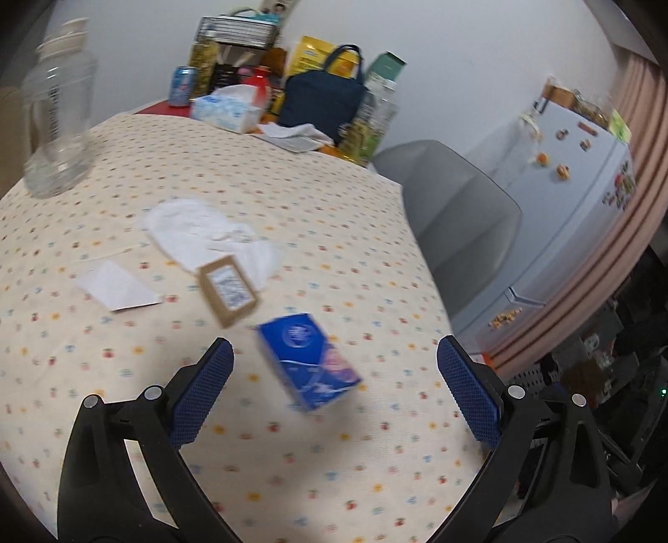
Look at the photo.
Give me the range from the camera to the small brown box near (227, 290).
About 17.5 centimetres.
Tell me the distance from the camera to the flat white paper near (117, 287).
About 15.1 centimetres.
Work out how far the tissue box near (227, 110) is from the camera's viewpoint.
About 41.5 centimetres.
